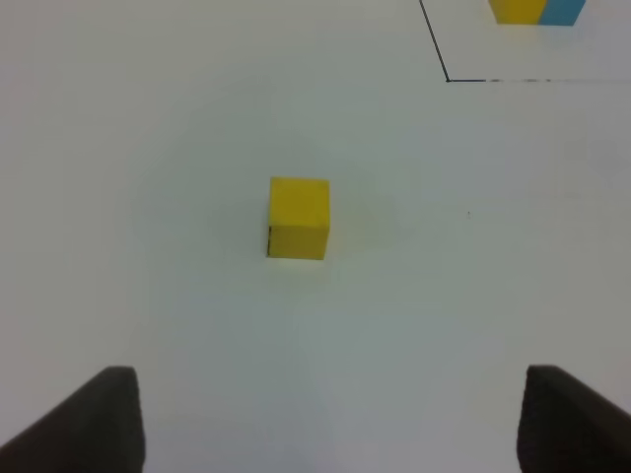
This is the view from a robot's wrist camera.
Query: What is the depth value of the yellow cube at pixel (297, 218)? In metres, please. A rough figure will do.
Result: 0.37 metres
Query: If I'm looking through this camera, how far away is the spot at pixel (153, 226)? In metres, please. A rough figure will do.
Result: 0.41 metres
Query: Which has the larger depth value, the spot at pixel (98, 117) or the spot at pixel (85, 247)?
Result: the spot at pixel (98, 117)
Query: Camera distance of the spot at pixel (138, 169)? In metres, please. A rough figure will do.
Result: 0.44 metres
Query: So how far away from us is the spot at pixel (98, 339) in this picture? In metres, please. A rough figure will do.
Result: 0.36 metres
Query: Who's closer to the camera, the spot at pixel (569, 426) or the spot at pixel (564, 198)?
Result: the spot at pixel (569, 426)
